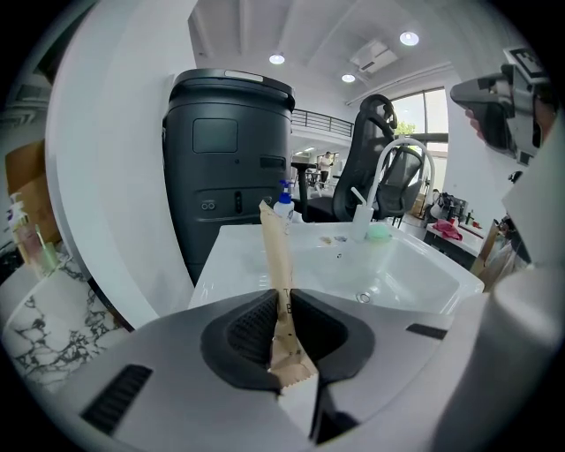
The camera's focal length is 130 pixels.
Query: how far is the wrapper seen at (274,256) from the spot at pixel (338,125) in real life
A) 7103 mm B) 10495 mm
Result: A
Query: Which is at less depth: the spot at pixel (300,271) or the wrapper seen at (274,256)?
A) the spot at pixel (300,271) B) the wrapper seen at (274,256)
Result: B
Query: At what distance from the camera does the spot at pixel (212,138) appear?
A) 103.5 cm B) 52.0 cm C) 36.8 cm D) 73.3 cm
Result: C
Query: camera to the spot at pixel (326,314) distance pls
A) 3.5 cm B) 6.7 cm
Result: B
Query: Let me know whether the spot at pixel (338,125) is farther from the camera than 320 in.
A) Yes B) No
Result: B
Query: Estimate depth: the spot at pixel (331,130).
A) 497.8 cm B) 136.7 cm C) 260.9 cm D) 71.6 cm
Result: A
